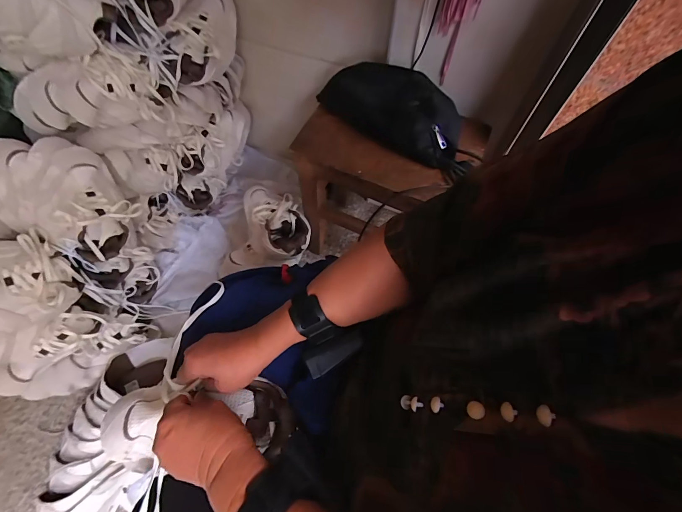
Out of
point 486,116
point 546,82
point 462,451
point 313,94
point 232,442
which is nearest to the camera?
point 462,451

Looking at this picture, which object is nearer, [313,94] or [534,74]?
[534,74]

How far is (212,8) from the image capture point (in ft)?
2.284

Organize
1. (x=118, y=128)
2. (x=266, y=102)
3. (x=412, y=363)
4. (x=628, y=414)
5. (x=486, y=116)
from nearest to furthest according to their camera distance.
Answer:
1. (x=628, y=414)
2. (x=412, y=363)
3. (x=486, y=116)
4. (x=118, y=128)
5. (x=266, y=102)

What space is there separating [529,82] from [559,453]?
59.1 centimetres

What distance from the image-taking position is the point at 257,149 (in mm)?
1136

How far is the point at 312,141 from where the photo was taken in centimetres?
63.1

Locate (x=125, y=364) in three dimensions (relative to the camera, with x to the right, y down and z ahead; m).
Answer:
(-0.512, 0.258, 0.789)

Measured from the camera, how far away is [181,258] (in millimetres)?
909

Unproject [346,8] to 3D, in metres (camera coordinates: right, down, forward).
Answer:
(0.012, -0.561, 0.754)

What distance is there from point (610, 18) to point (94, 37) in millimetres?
749

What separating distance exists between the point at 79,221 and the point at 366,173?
0.539 metres

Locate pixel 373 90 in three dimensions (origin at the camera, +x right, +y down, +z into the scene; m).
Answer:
(0.058, -0.297, 0.598)

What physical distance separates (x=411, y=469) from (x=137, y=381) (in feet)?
2.468

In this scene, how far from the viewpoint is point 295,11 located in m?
0.793

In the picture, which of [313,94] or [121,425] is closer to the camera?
[121,425]

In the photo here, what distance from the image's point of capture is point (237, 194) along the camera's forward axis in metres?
1.047

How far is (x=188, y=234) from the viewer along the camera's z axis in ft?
2.881

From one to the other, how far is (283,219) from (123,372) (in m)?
0.521

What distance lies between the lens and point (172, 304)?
879 mm

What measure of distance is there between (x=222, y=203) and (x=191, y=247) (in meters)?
0.187

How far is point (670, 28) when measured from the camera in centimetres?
43.7

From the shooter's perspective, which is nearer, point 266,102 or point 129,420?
point 129,420
